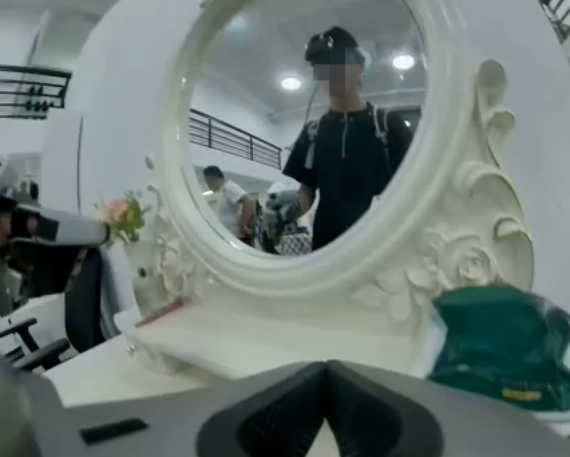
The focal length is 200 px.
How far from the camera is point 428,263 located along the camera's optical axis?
18.5 centimetres

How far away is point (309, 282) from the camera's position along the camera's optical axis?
245 mm

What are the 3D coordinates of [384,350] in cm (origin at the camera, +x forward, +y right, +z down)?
(18.6, 11.2, 13.9)

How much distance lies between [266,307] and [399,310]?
0.20 metres

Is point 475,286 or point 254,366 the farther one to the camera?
point 254,366

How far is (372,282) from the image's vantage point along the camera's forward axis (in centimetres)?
21.9

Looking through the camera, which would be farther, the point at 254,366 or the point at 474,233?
the point at 254,366

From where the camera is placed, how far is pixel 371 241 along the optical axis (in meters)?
0.20

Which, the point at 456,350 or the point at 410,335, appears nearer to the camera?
the point at 456,350

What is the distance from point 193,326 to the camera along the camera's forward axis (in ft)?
1.05

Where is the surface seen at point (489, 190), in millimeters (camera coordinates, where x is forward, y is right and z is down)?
(146, 205, -48)

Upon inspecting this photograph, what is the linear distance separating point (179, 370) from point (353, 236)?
38.6 cm

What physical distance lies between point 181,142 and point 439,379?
544mm

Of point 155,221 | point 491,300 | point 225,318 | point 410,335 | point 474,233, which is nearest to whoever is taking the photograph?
point 491,300

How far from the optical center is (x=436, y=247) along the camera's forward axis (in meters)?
0.18

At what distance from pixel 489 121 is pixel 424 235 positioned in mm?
145

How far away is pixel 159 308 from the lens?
372mm

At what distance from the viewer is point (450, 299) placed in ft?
0.44

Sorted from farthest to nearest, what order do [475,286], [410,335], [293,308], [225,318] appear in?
[225,318] > [293,308] > [410,335] > [475,286]

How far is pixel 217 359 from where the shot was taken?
8.72 inches

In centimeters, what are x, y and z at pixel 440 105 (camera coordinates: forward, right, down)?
(16.0, 15.3, -13.6)

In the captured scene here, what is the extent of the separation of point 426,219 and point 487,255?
0.07 meters

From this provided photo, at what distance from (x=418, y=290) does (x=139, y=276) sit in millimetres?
488
